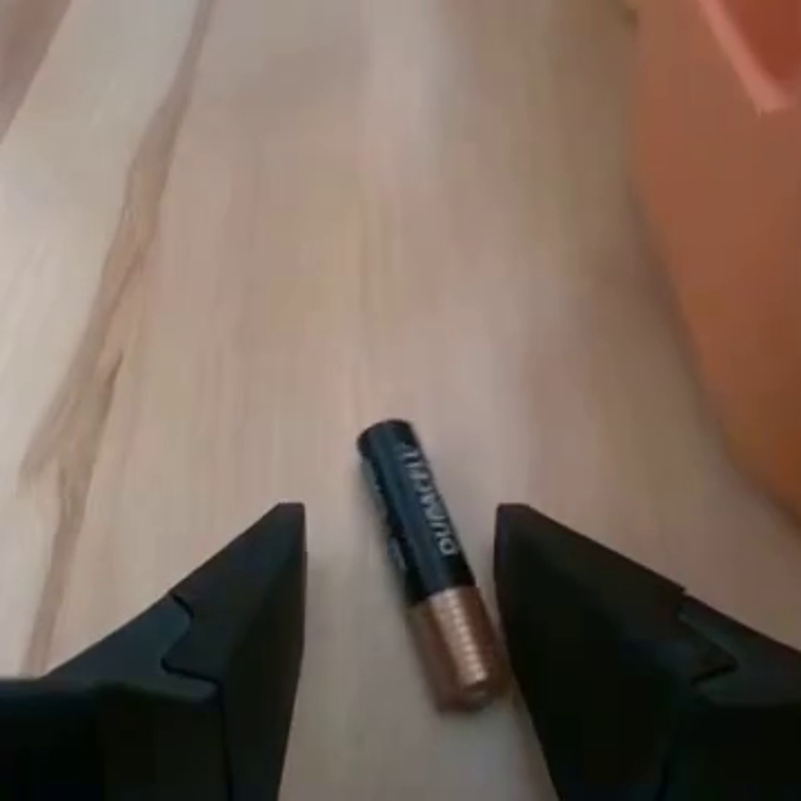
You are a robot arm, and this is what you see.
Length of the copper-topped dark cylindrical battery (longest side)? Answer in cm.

4.4 centimeters

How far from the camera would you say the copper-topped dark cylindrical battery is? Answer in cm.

9.9 centimeters

